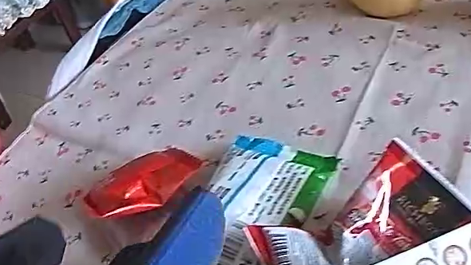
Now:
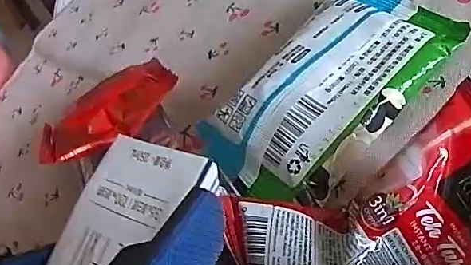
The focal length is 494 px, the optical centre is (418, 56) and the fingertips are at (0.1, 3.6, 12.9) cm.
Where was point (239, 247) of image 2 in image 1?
[266, 251]
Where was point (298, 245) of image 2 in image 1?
[308, 246]
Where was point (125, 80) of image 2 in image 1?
[154, 161]
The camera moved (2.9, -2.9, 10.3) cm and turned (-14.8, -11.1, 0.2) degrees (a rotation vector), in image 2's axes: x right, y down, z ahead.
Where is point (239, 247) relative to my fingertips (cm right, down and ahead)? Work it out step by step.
Same point in image 1: (266, 251)
Lens distortion: significant, but it mostly cancels in the depth
Without the rotation = (266, 251) rotated by (14.8, 11.1, -0.2) degrees = (373, 110)
Disparity in y = 110 - 247 = -137 px
Pixels from centre = 110 - 56 = 54 px
Depth = (focal length * move down - pixels from centre * move ahead) / disparity = (494 * (-2.9) - 54 * 10.3) / (-137) = (-1432.6 - 556.2) / (-137) = -1988.8 / (-137) = 14.5 cm
Right of the camera ~ -5.9 cm
Down from the camera ~ 6.2 cm
From the fingertips = (right, down, depth) - fingertips = (-5.9, 6.2, 14.5) - (0.1, 3.6, 12.9) = (-6.0, 2.6, 1.6) cm
Between the fingers? no
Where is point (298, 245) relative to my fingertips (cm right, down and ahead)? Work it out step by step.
Same point in image 1: (308, 246)
Lens distortion: significant, but it mostly cancels in the depth
Without the rotation = (308, 246) rotated by (14.8, 11.1, -0.2) degrees = (410, 107)
Disparity in y = 107 - 245 = -138 px
Pixels from centre = 107 - 56 = 51 px
Depth = (focal length * move down - pixels from centre * move ahead) / disparity = (494 * (-2.9) - 51 * 10.3) / (-138) = (-1432.6 - 525.3) / (-138) = -1957.9 / (-138) = 14.2 cm
Right of the camera ~ -3.7 cm
Down from the camera ~ 5.9 cm
From the fingertips = (right, down, depth) - fingertips = (-3.7, 5.9, 14.2) - (0.1, 3.6, 12.9) = (-3.8, 2.3, 1.3) cm
Between the fingers? no
